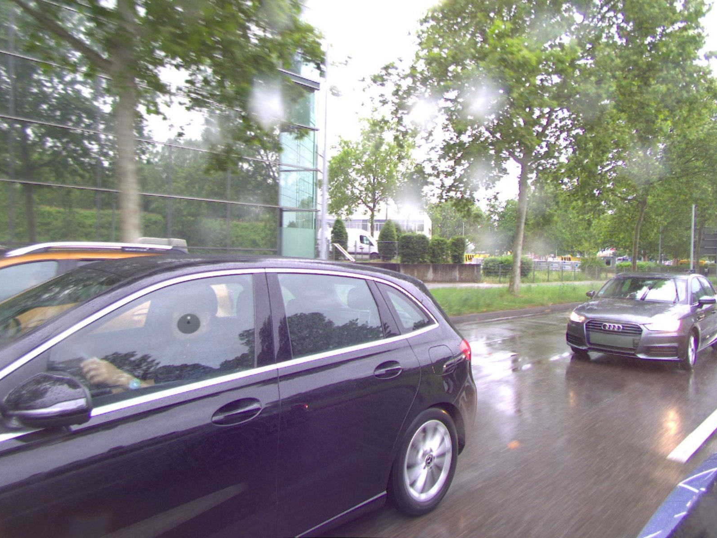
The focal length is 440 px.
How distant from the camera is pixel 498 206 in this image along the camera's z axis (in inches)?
1955

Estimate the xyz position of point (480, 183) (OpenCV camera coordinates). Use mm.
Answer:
(5886, -3991, 21843)

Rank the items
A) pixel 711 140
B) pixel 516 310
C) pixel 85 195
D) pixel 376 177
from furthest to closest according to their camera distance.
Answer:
1. pixel 376 177
2. pixel 711 140
3. pixel 85 195
4. pixel 516 310

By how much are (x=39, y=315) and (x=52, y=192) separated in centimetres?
1507

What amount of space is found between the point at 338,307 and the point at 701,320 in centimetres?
605

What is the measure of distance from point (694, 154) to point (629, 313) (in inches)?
1050

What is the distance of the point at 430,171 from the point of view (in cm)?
1801

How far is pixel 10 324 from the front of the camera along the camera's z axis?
250cm

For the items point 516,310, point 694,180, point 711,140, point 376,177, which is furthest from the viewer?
point 376,177

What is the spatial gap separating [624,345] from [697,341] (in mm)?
1007

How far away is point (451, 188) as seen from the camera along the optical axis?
18.4 m

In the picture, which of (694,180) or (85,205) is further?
(694,180)

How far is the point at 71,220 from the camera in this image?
591 inches

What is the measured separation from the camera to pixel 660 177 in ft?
82.5

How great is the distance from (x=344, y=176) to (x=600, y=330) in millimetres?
33746

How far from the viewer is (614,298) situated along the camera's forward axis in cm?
708

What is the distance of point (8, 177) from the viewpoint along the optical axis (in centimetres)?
1377

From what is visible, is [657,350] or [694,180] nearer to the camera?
[657,350]

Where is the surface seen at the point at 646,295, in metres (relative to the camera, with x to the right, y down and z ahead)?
(4.62, 0.41, 7.41)

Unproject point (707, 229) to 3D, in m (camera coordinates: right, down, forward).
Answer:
(29.52, -3.25, 39.23)

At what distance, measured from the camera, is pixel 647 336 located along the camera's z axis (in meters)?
6.65

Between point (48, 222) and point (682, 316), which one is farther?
point (48, 222)

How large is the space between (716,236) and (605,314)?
47.5m
